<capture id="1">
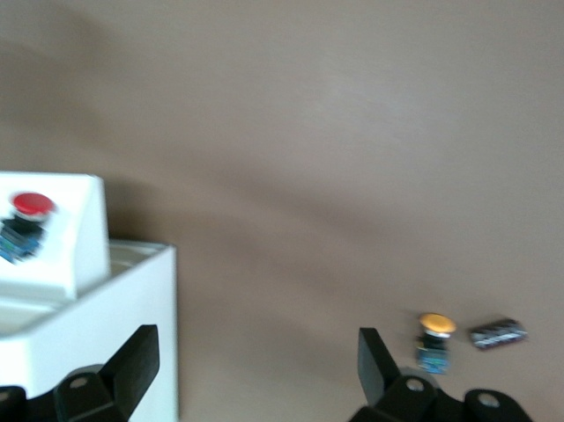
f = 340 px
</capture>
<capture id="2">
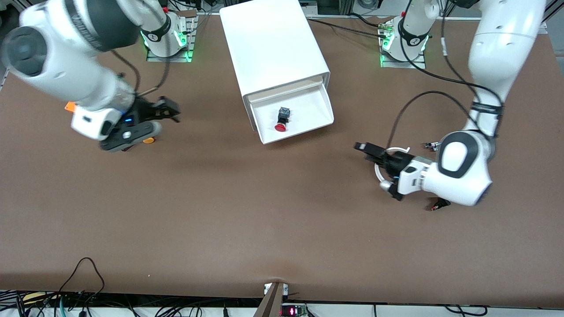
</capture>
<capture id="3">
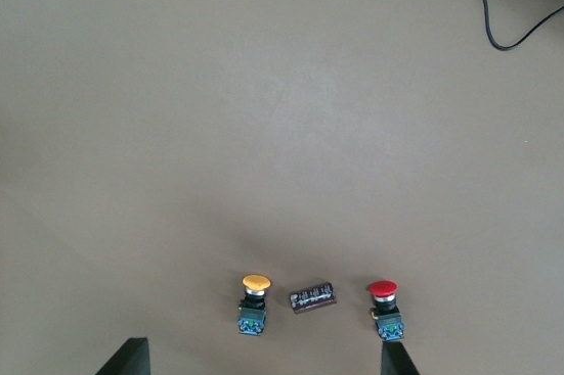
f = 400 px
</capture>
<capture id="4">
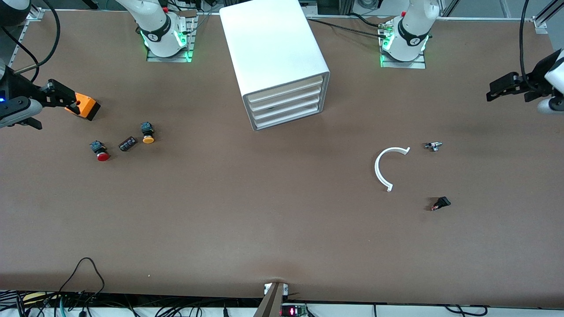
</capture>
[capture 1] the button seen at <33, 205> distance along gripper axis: 21.8cm
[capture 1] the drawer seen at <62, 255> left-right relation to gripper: left
